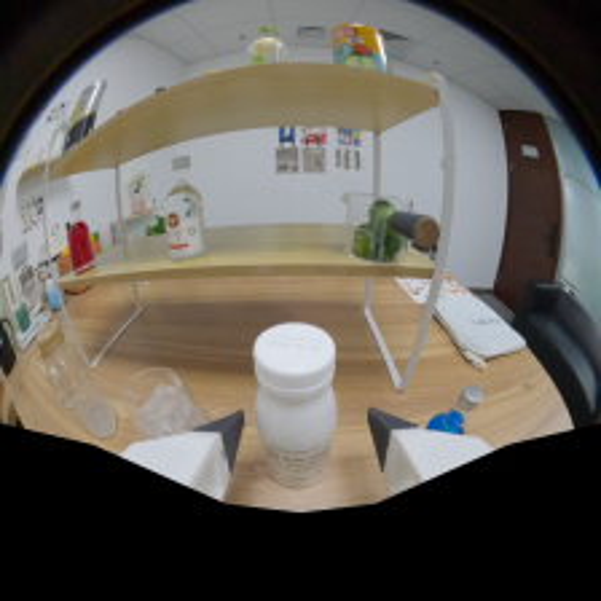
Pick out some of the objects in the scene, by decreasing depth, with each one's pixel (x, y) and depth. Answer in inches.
1. clear plastic cup: [368, 240]; 6.9 in
2. white plastic bottle: [183, 202]; 6.7 in
3. clear plastic cup: [159, 403]; 6.6 in
4. glass bottle with cork: [457, 419]; 5.6 in
5. silver metal cap: [470, 395]; 4.9 in
6. white plastic bottle: [296, 411]; 4.1 in

